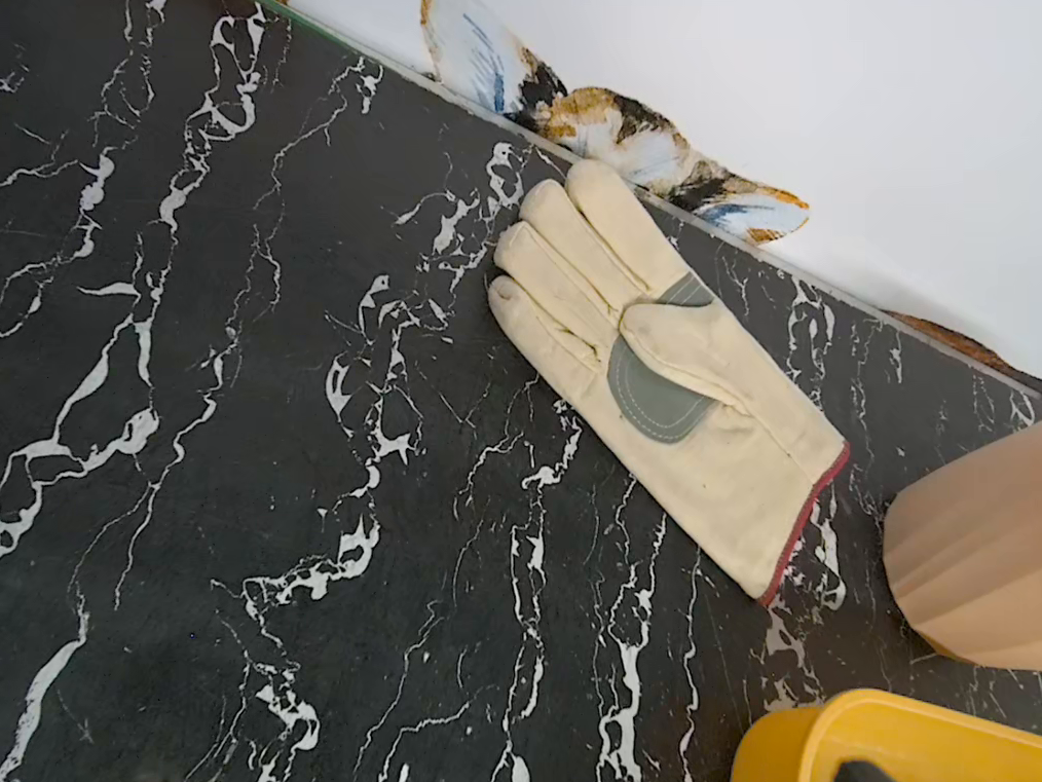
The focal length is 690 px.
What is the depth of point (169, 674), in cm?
27.4
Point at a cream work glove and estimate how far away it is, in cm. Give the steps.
Position in the image: (622, 329)
Endpoints: (522, 206), (799, 533)
Size in pixels = sqrt((799 - 522)^2 + (533 - 206)^2) = 429 px
Actual size: about 24.4 cm
Depth = focal length * actual size / size in pixels = 690 * 24.4 / 429 = 39.2 cm
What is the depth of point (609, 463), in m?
0.385
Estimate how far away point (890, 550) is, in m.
0.428
